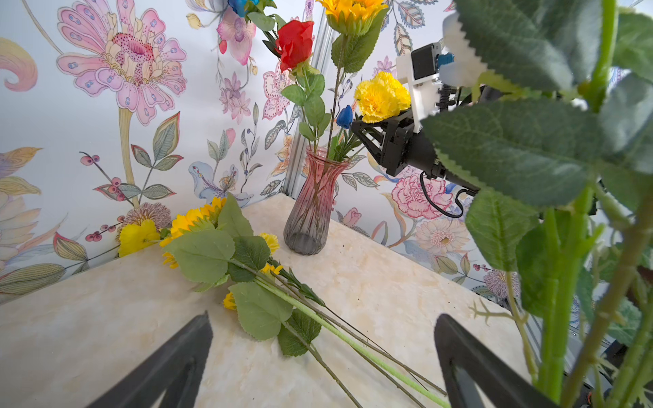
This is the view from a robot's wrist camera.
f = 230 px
Prompt: If this scene were split into depth-ordered layers for compositing, would the layer for the pink vase sit above the layer for the sunflower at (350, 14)? Return JSON.
Response: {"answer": "no"}

Prompt: Would the pink vase need a longer hook than the sunflower to pull it in to the camera? Return JSON.
Response: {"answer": "yes"}

Prompt: Zoomed in at the top of this image and scrolling down, which of the sunflower or the pink vase comes into view first? Return JSON.
Response: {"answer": "the sunflower"}

